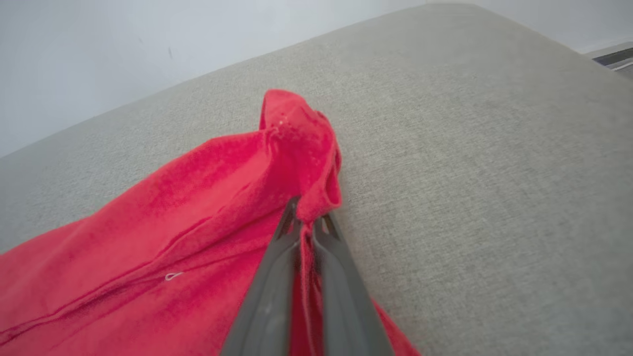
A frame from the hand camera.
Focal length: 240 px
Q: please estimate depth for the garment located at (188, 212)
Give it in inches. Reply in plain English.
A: Roughly 5 inches from the viewpoint.
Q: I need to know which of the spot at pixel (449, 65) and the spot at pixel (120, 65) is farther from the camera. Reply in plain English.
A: Probably the spot at pixel (120, 65).
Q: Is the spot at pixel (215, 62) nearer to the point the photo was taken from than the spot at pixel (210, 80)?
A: No
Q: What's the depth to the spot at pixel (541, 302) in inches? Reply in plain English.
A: I'd say 4 inches.
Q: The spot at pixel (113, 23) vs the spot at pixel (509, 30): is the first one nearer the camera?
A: No
